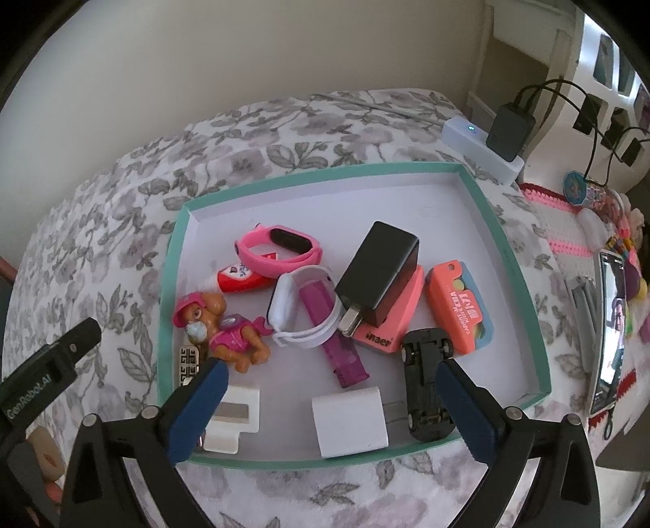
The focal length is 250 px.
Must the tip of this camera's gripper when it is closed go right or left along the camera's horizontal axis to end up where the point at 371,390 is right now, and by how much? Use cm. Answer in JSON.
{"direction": "right", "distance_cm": 2.4}

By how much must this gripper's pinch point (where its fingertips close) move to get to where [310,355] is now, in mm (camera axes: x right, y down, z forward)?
(-15, 13, 47)

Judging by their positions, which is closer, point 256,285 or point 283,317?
point 283,317

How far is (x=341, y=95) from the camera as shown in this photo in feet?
1.09

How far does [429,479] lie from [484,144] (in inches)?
13.86

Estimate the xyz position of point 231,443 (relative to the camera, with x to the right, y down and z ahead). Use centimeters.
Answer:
(-6.3, 10.2, 13.0)

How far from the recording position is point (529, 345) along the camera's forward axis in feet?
0.49

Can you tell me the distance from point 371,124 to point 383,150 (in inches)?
2.63

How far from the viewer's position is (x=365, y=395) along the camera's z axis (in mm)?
138

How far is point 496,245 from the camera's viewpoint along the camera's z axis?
0.19m

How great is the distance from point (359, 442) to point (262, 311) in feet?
0.39

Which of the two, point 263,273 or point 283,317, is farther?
point 263,273

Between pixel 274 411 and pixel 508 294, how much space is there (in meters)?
0.21

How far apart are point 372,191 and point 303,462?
0.24m

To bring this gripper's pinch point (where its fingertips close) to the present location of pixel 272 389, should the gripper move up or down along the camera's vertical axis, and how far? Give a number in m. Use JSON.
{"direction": "down", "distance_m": 0.038}

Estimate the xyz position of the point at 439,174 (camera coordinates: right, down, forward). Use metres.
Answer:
(0.113, -0.115, 0.221)

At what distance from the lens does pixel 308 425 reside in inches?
6.15

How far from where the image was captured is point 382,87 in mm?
363

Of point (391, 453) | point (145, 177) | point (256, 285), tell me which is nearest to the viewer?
point (391, 453)

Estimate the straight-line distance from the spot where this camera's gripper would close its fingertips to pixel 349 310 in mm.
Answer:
27

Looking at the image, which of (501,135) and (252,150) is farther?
(252,150)

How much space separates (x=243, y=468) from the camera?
120mm

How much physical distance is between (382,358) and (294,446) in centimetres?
9.1

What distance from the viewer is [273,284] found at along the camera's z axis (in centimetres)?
19.8

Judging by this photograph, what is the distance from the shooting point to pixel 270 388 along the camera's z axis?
16.8 cm

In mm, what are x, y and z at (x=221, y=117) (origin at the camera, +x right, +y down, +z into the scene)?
(-191, -299, 339)

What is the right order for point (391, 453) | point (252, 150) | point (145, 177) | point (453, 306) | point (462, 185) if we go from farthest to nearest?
1. point (145, 177)
2. point (252, 150)
3. point (462, 185)
4. point (453, 306)
5. point (391, 453)
